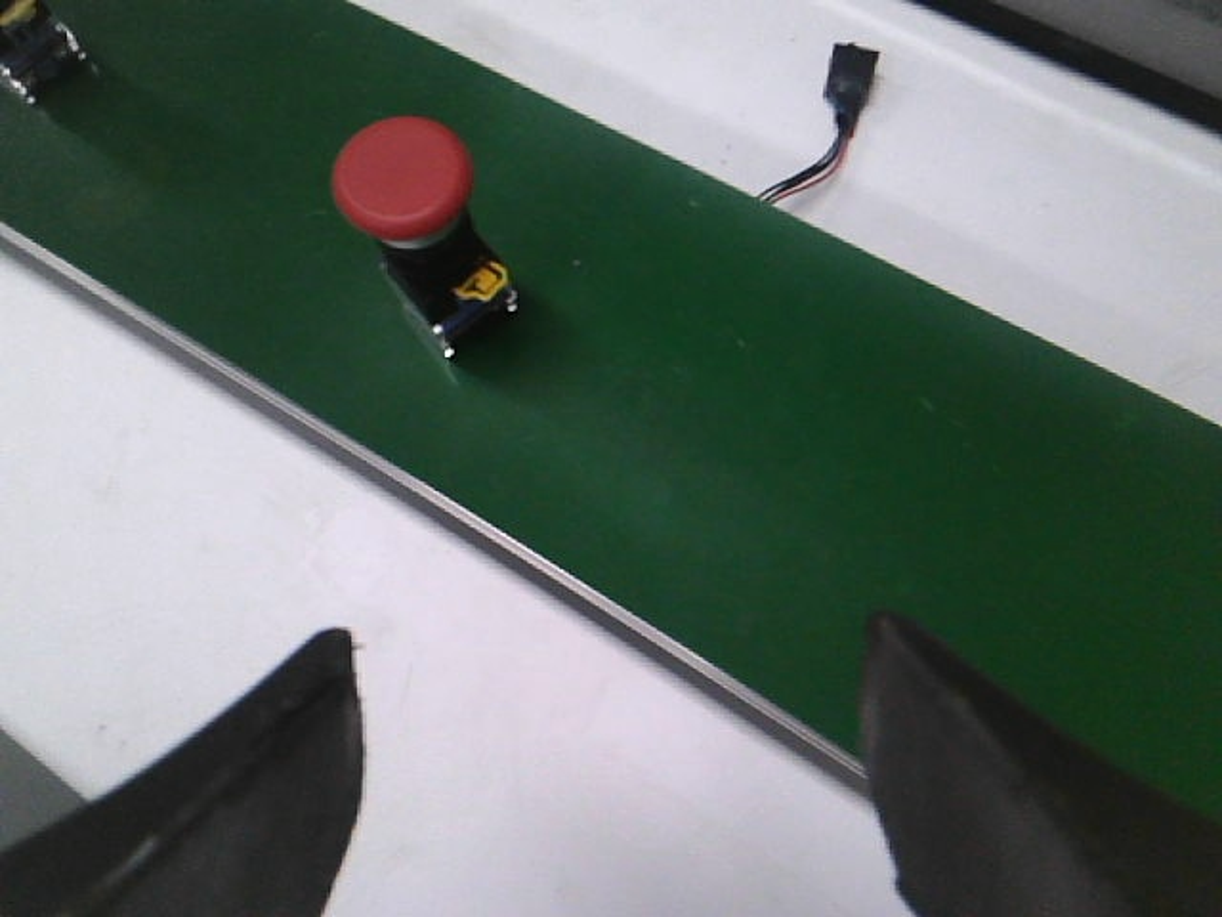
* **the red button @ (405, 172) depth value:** 0.237 m
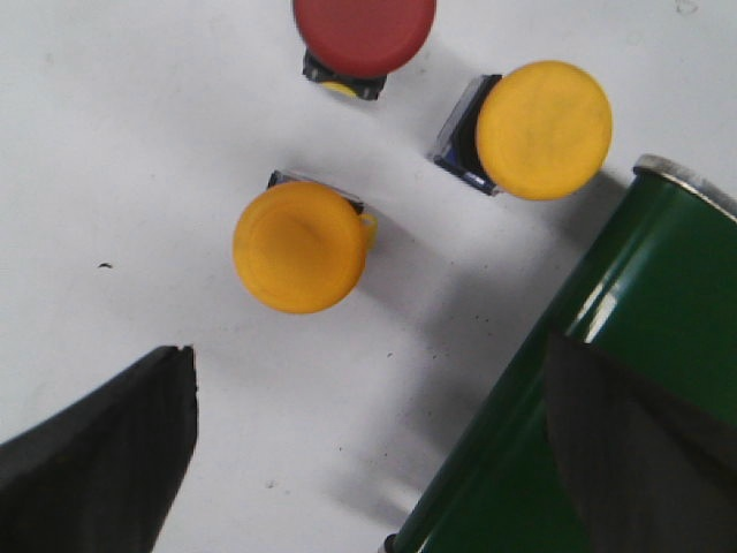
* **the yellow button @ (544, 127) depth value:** 0.159 m
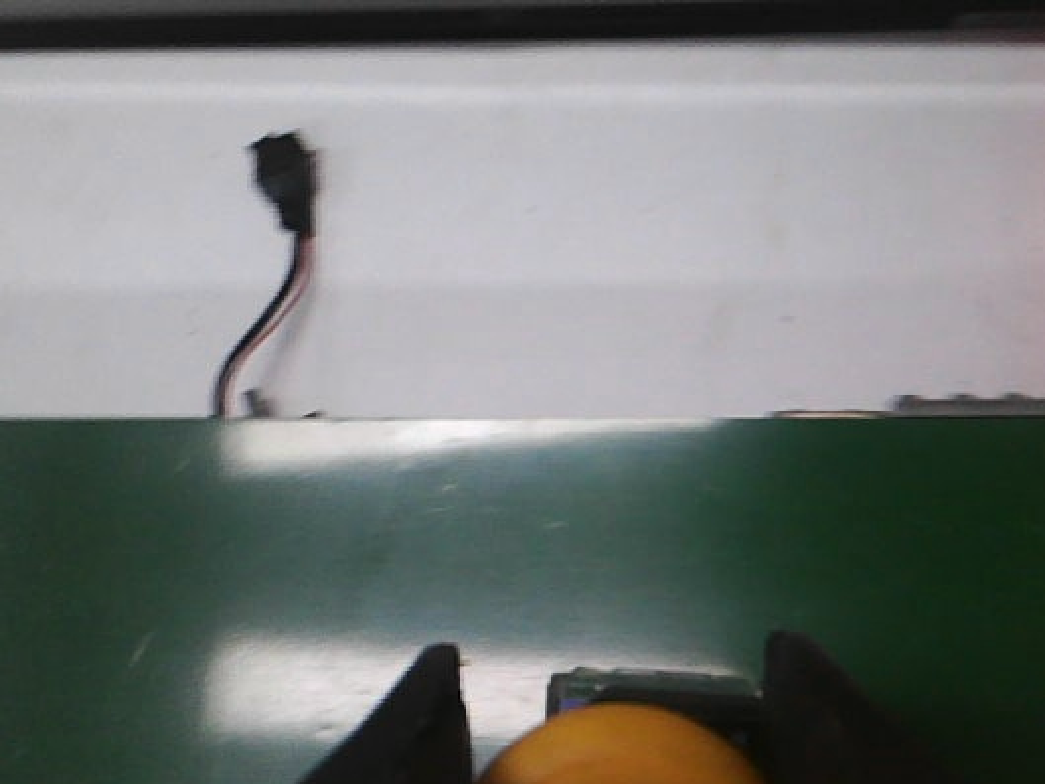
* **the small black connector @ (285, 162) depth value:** 0.381 m
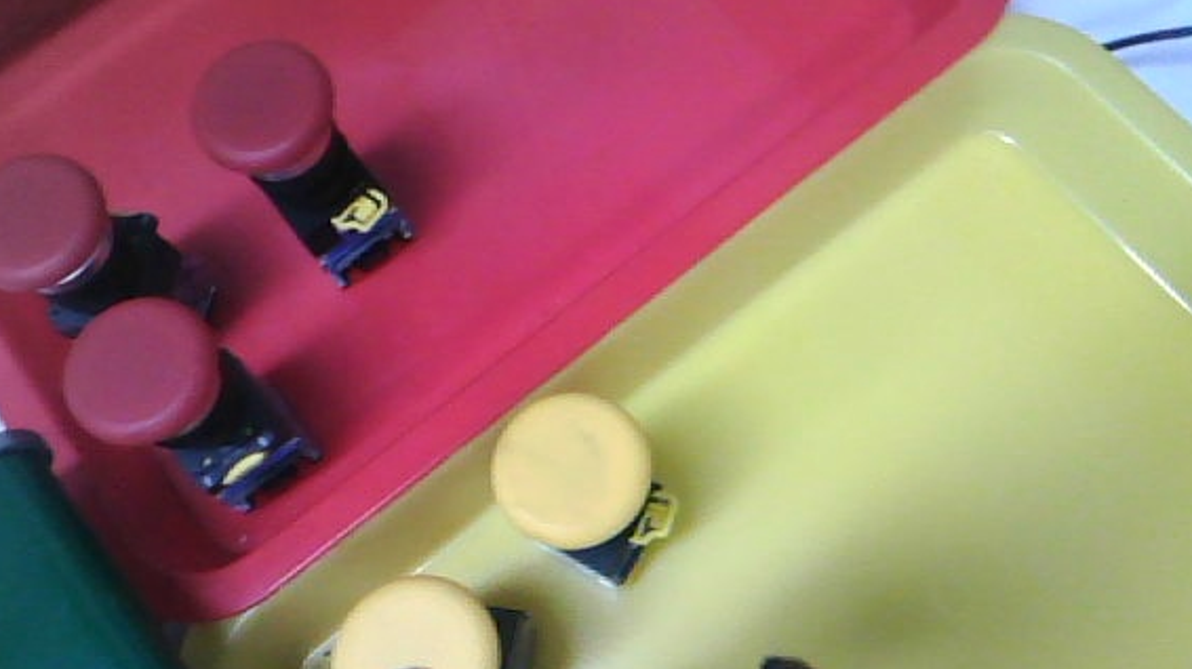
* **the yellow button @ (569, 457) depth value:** 0.249 m
